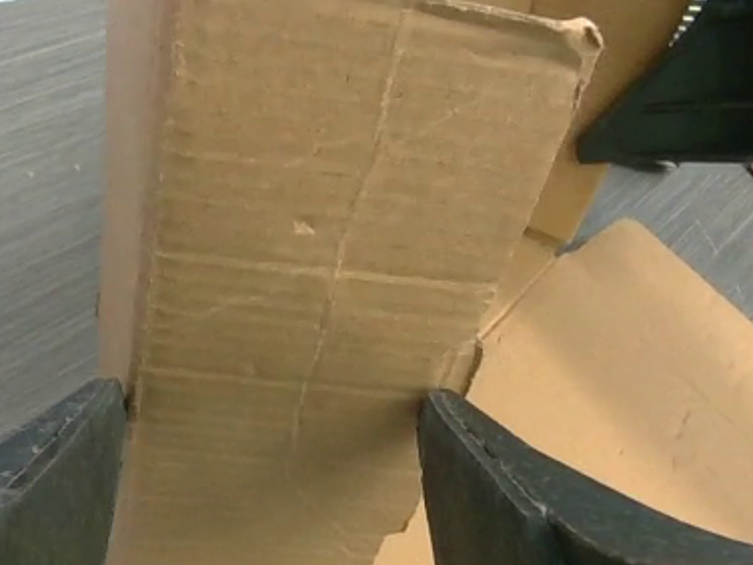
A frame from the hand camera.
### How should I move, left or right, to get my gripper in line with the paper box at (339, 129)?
Right

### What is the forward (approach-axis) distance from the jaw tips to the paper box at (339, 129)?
1.0 centimeters

